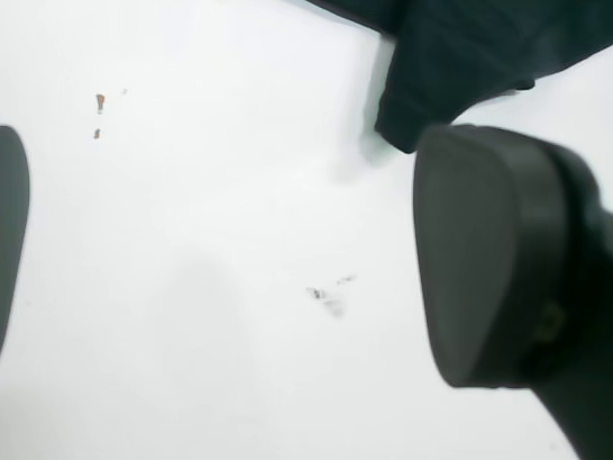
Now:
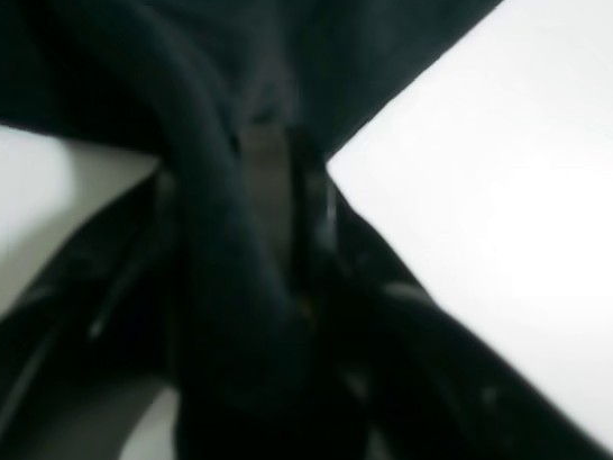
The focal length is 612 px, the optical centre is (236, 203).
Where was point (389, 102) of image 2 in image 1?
[582, 58]
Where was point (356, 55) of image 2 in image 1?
[569, 35]
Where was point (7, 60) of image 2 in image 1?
[419, 18]
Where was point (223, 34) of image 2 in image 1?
[510, 19]
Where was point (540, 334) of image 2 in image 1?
out of view
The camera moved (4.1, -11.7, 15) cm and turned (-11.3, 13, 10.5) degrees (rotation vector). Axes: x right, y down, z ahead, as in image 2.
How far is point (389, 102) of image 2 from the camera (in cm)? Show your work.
Same point in image 1: (582, 58)
Lens distortion: small
Corrected for the turn = (582, 58) rotated by (11.3, -13, -10.5) degrees = (394, -106)
Parallax in y = -106 − 102 = -208 px
Pixels from centre = -106 − 203 = -309 px
Depth = (focal length × move down − pixels from centre × move ahead) / parallax = (612 × (-11.7) − (-309) × 15) / (-208) = (-7160.4 − (-4635)) / (-208) = -2525.4 / (-208) = 12.1 cm
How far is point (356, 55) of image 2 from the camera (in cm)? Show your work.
Same point in image 1: (569, 35)
Lens distortion: small
Corrected for the turn = (569, 35) rotated by (11.3, -13, -10.5) degrees = (380, -129)
Parallax in y = -129 − 55 = -184 px
Pixels from centre = -129 − 203 = -332 px
Depth = (focal length × move down − pixels from centre × move ahead) / parallax = (612 × (-11.7) − (-332) × 15) / (-184) = (-7160.4 − (-4980)) / (-184) = -2180.4 / (-184) = 11.8 cm
